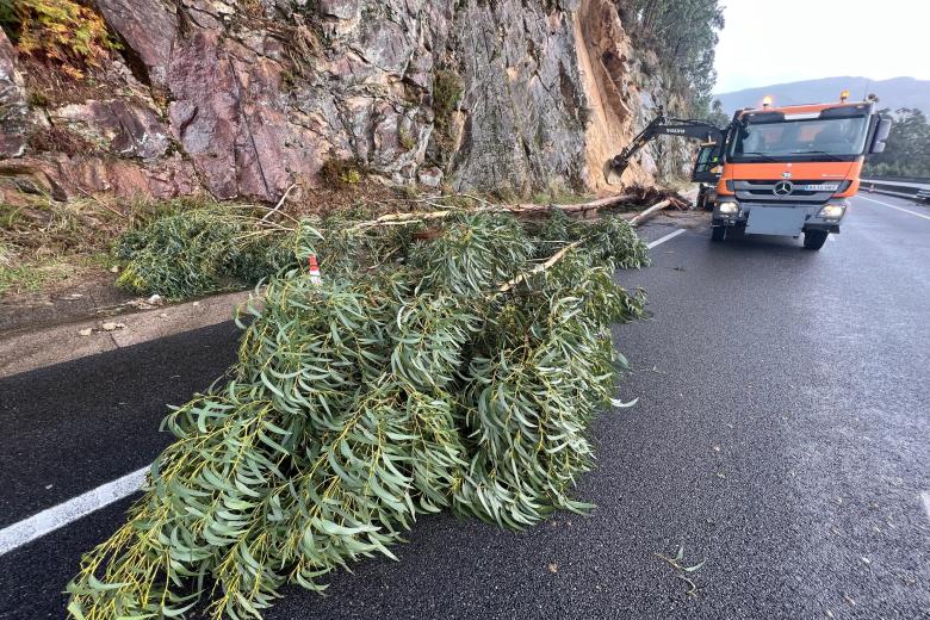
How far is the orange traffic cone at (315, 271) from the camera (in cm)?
248.8
